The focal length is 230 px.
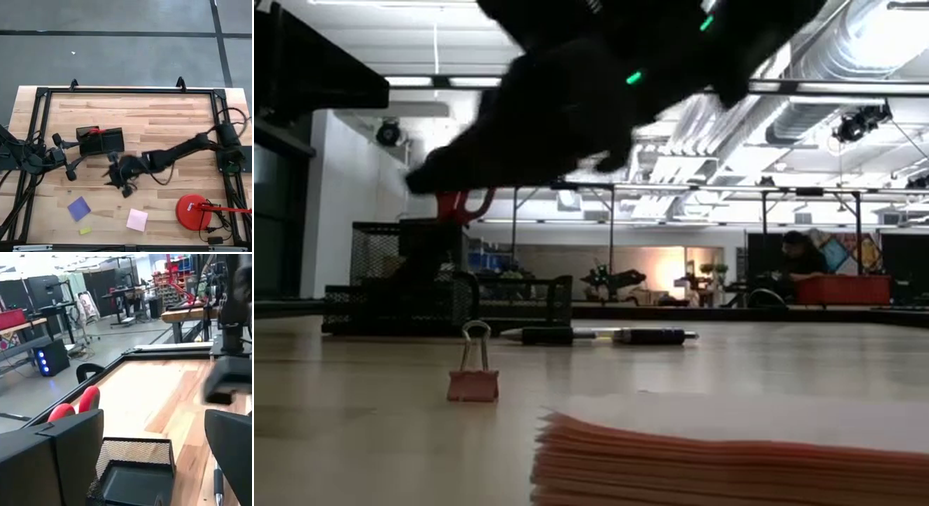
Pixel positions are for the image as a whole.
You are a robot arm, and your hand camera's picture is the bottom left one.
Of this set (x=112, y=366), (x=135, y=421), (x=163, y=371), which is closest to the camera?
(x=135, y=421)

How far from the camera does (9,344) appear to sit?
389.7 centimetres

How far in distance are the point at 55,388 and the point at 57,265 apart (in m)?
2.740

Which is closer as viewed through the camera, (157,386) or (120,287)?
(157,386)

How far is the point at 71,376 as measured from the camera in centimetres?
352.6

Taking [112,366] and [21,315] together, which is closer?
[112,366]

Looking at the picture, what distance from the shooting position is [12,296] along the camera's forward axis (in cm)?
377.4

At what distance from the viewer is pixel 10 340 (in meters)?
3.878

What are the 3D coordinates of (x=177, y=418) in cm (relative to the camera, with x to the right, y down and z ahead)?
(10.3, 7.7, 44.6)

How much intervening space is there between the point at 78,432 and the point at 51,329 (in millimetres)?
4490

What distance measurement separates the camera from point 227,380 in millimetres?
160

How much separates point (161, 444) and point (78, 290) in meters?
5.040

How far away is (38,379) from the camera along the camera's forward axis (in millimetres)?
3667

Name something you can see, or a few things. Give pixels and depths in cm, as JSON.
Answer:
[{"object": "organizer", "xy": [135, 471], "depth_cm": 33.8}]

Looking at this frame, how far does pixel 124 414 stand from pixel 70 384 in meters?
2.810

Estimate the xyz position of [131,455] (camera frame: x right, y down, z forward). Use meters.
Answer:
(0.008, 0.114, 0.344)

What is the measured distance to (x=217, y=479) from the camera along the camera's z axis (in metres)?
0.288

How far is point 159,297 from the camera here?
507.5cm
